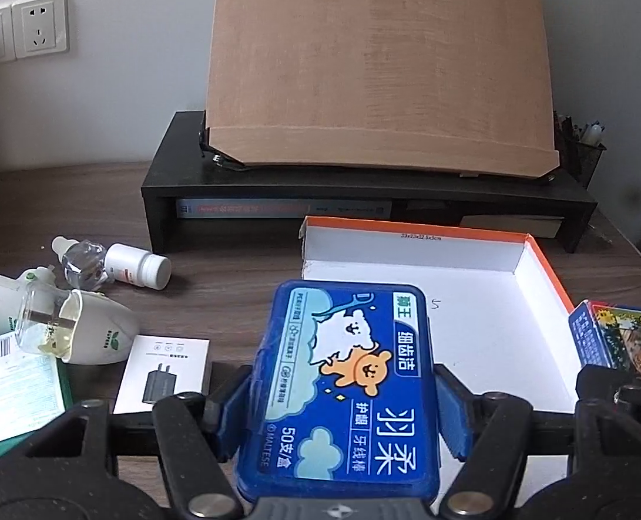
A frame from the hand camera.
[request] Estimate depth: the point at <340, 376>. (Unit: mm) A rough figure will do.
[reply] 127 mm
[request] Does the photo show a black riser? (yes/no)
[reply] yes
